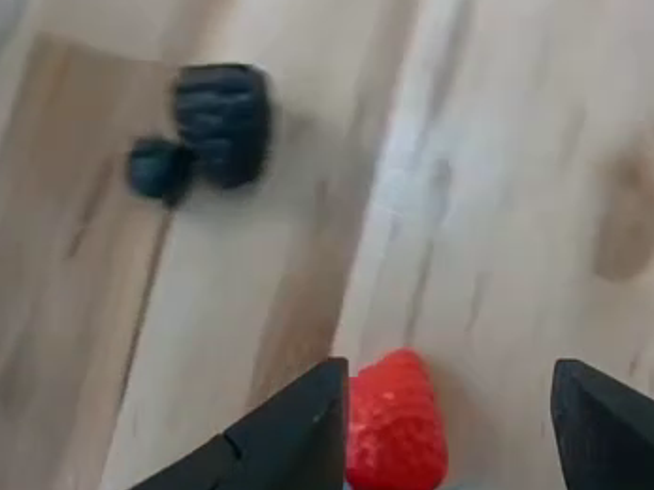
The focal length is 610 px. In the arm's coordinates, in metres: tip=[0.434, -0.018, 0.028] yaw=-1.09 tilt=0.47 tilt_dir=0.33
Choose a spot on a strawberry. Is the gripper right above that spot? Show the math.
Strawberry: at (396, 455)
Spot straight below the gripper: (440, 384)
Offset right in the image ≈ -0.012 m
Offset up in the image ≈ -0.012 m
Image right, in the arm's axes = (cos(yaw), sin(yaw)) = (cos(-1.09), sin(-1.09)) = (0.462, -0.887)
Image up, in the arm's axes = (-sin(yaw), cos(yaw)) = (0.887, 0.462)
Move = offset right × image right + offset up × image up = -0.012 × (0.462, -0.887) + (-0.012) × (0.887, 0.462) = (-0.016, 0.005) m
Goal = tip + move = (0.434, -0.018) + (-0.016, 0.005) = (0.418, -0.013) m
Distance to move = √((-0.016)² + 0.005²) = 0.017 m
Lined up (within 0.02 m)? 0.017 < 0.02, so yes
